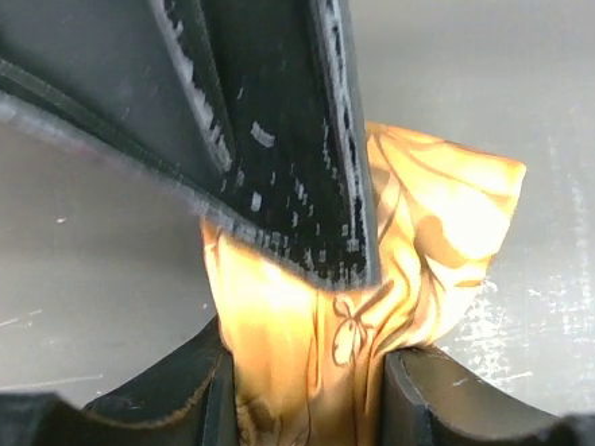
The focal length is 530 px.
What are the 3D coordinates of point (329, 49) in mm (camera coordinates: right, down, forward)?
(5, -25, 77)

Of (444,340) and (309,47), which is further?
(444,340)

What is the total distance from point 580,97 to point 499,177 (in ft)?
0.22

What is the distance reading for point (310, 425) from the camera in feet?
0.35

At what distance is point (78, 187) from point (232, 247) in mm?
77

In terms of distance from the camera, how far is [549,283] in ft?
0.49

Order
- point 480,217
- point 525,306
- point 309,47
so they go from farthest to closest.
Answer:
point 525,306 → point 480,217 → point 309,47

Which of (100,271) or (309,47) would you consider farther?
(100,271)

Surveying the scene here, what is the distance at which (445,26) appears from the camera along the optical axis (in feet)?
0.51

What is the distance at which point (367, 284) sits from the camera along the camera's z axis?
3.96 inches

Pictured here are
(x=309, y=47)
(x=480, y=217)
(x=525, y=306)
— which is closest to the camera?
(x=309, y=47)

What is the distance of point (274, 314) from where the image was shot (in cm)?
10.6

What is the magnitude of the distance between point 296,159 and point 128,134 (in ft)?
0.09

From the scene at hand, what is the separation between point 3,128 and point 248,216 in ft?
0.36

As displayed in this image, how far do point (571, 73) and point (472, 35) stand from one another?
3.0 cm

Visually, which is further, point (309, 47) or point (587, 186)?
point (587, 186)

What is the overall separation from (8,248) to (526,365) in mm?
157

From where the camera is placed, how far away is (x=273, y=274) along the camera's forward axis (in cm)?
10.5

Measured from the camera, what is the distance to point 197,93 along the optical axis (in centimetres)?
8.2

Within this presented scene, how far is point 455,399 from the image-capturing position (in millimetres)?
77

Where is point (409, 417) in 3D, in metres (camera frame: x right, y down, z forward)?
(0.017, 0.030, 0.079)

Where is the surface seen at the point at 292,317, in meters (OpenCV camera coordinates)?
(-0.001, 0.019, 0.106)

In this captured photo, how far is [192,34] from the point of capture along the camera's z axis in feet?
0.25
